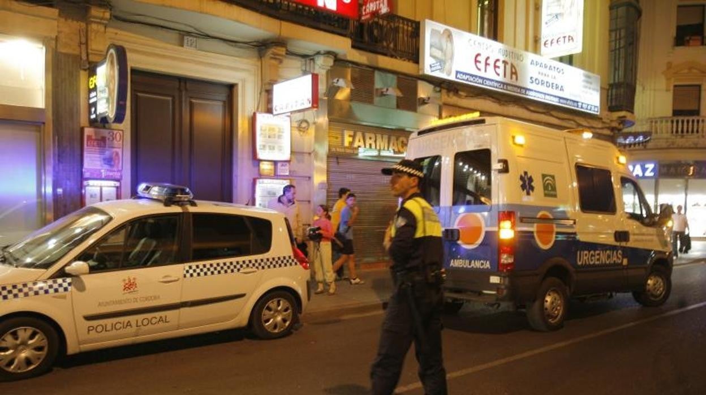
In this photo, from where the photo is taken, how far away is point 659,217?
348 inches

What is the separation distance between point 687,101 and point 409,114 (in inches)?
732

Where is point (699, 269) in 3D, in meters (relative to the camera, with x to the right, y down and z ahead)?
(9.14, 1.89, 14.58)

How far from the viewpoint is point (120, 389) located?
15.7 feet

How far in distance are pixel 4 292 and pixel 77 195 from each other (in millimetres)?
4189

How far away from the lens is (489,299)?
6.73 metres

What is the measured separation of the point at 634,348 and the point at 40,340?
618 cm

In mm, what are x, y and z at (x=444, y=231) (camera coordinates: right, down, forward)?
(1198, 441, 7250)

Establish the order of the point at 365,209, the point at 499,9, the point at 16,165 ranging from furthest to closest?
the point at 499,9 > the point at 365,209 > the point at 16,165

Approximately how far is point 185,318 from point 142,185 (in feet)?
5.73

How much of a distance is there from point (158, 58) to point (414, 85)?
6200 mm

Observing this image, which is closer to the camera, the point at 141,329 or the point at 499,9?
the point at 141,329

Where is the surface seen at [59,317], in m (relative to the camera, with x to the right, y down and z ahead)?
(-2.68, 1.09, 5.05)

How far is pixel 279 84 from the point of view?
10477 millimetres

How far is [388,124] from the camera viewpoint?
42.3ft

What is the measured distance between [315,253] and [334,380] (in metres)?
4.60

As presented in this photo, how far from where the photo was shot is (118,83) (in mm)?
7723

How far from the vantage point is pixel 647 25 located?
25.3m

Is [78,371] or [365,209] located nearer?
[78,371]

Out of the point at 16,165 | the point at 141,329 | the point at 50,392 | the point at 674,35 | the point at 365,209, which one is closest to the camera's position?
the point at 50,392

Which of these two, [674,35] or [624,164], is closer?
[624,164]

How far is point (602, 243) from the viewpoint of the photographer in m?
7.79

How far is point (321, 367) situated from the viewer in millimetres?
5492
